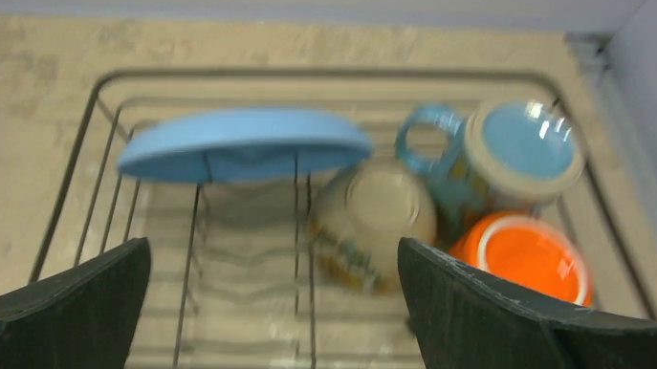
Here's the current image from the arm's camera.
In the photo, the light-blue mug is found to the right of the gripper.
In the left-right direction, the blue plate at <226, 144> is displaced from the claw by 3.1 cm left.
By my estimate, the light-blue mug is 28.8 cm from the camera.
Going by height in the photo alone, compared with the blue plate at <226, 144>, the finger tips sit lower.
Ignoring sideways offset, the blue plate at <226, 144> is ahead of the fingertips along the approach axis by 11.7 cm.
